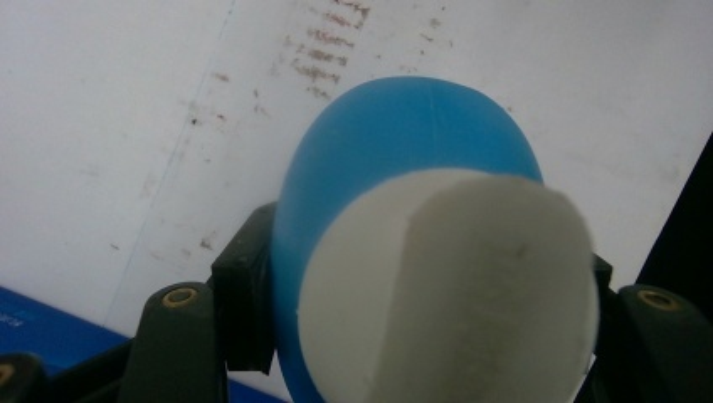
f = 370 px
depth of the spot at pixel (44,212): 22.9 cm
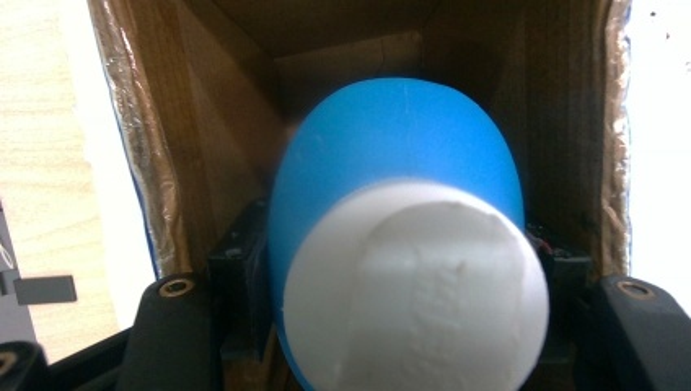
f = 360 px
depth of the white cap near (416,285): 5.8 cm
